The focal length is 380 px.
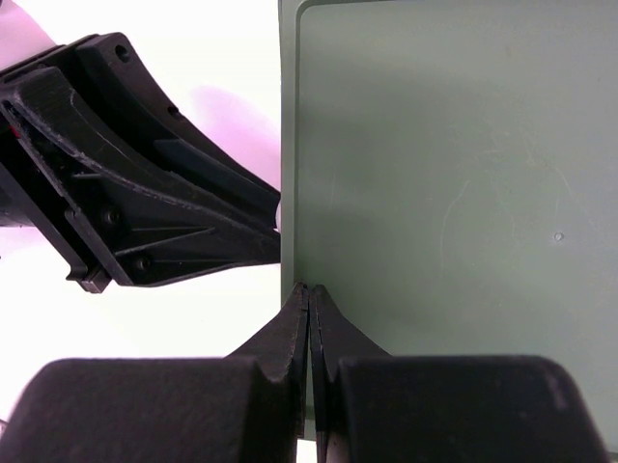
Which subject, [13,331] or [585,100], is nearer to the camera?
[585,100]

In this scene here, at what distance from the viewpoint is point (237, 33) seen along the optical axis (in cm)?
35.4

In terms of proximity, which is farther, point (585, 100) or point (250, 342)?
point (585, 100)

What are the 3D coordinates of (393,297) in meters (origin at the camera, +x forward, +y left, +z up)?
(0.147, -0.030, -0.024)

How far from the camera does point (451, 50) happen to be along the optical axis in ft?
0.43

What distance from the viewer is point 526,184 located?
0.435 feet

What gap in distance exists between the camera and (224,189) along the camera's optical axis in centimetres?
19.5

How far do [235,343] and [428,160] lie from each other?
9.4cm

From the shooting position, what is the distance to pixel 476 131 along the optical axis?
0.437ft

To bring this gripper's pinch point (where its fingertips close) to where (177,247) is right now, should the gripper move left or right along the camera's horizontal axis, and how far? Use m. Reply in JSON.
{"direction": "left", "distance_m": 0.064}

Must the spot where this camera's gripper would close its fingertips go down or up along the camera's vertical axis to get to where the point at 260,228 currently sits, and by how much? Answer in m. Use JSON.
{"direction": "up", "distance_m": 0.025}

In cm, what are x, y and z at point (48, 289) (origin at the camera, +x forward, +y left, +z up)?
(43.8, 31.1, -6.3)

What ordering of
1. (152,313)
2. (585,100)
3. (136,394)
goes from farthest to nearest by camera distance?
(152,313) → (585,100) → (136,394)

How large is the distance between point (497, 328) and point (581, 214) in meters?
0.05

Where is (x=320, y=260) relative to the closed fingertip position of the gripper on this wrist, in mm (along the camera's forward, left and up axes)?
(0, -4, 12)

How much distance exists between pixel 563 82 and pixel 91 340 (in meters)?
0.50

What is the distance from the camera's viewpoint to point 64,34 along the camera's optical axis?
0.38 m

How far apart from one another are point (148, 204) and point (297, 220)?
69mm

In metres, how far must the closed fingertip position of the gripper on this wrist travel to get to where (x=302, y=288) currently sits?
0.007

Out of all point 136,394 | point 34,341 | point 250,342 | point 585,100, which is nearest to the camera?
point 136,394

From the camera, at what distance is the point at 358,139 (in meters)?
0.14

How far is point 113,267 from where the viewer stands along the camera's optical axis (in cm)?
17.5

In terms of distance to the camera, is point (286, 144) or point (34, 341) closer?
point (286, 144)

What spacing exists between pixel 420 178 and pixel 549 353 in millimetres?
81

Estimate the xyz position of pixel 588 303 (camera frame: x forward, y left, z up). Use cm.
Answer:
(13.5, -9.8, -2.4)

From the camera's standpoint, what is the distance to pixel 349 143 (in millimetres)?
141

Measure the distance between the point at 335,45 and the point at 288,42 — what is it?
0.02 meters
